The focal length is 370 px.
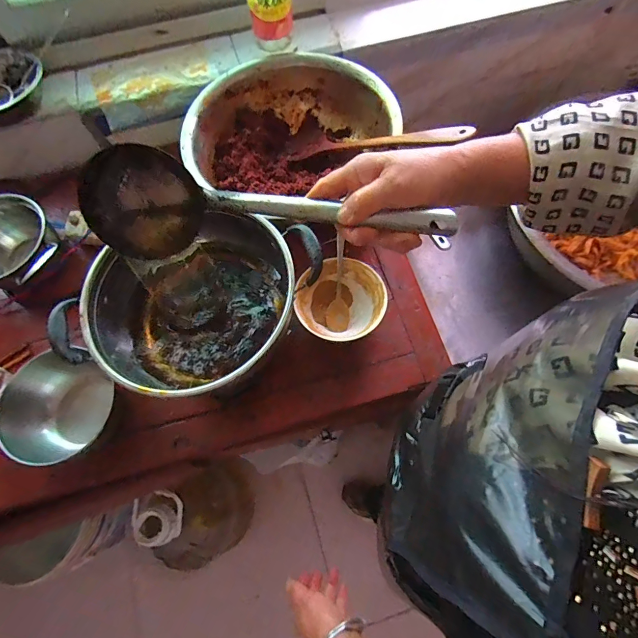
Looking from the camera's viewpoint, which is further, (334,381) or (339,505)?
(339,505)

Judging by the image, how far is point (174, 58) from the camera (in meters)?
0.702

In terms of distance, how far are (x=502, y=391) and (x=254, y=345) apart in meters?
0.317

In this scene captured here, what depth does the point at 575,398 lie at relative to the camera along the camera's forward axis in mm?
184

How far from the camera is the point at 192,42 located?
71.6cm

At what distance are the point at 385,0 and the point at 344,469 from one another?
50.80 inches

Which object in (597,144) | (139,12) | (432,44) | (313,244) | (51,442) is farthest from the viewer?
(432,44)

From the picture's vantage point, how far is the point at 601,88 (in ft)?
3.261

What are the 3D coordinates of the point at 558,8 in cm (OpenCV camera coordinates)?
(49.3, -63.8, 75.0)

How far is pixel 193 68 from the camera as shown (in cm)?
69.4

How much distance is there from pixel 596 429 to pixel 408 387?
384 millimetres

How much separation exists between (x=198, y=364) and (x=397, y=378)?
0.288 m

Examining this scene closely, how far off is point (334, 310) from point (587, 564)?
0.451 meters

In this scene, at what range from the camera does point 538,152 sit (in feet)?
0.987

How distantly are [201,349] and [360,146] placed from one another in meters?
0.422

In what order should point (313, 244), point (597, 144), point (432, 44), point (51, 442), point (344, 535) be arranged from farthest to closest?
point (344, 535)
point (432, 44)
point (51, 442)
point (313, 244)
point (597, 144)

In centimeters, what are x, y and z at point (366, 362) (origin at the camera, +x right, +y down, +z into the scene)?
(7.3, 6.8, 56.8)

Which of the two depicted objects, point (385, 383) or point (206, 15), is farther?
point (206, 15)

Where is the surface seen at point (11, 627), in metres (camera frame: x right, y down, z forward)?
(-1.110, 1.116, 1.348)

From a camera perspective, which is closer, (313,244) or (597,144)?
(597,144)

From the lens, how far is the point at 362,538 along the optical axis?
1.243 m

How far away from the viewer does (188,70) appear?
0.692 metres

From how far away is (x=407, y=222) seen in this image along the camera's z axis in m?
0.307
